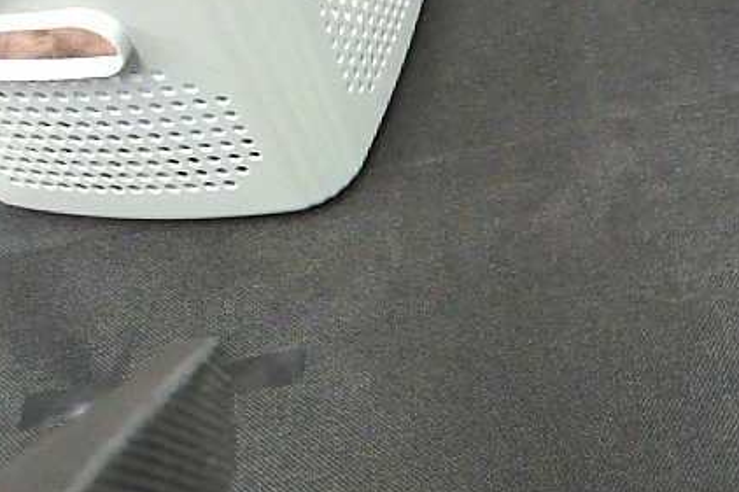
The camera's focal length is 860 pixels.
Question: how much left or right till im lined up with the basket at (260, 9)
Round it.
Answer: 3 inches to the left

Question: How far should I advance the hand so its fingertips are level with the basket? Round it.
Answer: 10 inches

